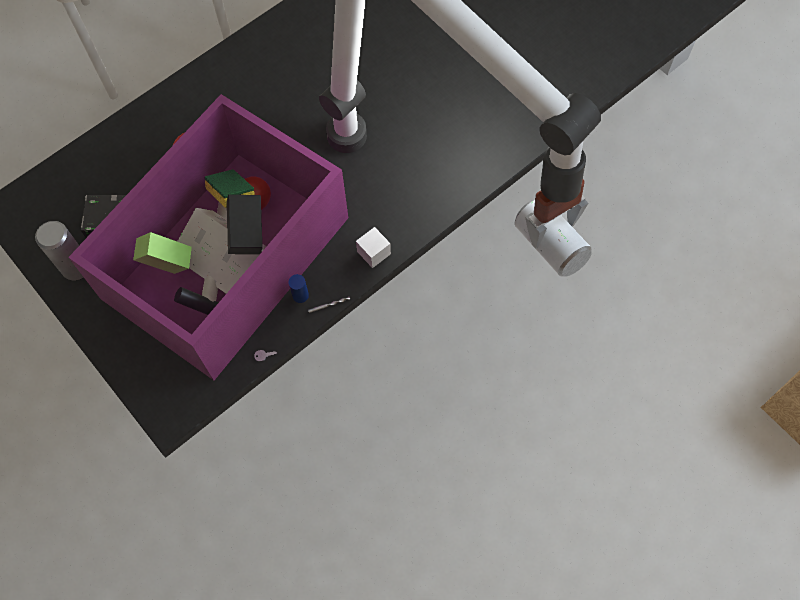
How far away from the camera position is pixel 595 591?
231.8 centimetres

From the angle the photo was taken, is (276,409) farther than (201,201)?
Yes

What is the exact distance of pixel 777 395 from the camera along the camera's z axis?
237.8 cm

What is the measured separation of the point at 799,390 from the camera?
89.81 inches

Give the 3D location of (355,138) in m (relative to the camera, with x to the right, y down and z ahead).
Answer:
(-0.082, -0.298, 1.759)

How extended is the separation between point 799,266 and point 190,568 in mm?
1814

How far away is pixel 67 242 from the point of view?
5.212 ft

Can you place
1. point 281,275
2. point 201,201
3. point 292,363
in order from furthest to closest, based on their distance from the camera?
point 292,363 → point 201,201 → point 281,275

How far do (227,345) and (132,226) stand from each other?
0.260 meters

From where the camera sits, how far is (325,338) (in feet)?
8.476

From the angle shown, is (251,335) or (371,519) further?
(371,519)

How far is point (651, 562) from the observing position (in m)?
2.343

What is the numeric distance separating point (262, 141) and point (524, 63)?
566 mm

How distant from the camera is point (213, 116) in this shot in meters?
1.633

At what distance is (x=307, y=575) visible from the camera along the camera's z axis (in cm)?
234.2

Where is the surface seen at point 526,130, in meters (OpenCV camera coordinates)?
(0.239, -0.320, 1.802)

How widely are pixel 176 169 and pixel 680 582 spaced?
156.3 centimetres

